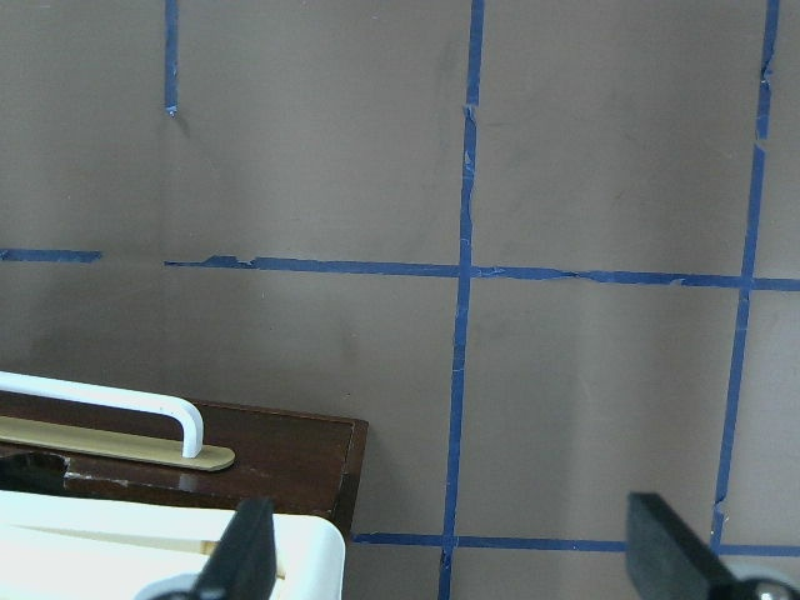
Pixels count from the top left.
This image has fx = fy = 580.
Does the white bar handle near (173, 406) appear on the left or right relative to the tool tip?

Confirmed: left.

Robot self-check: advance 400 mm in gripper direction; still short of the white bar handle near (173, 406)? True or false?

false

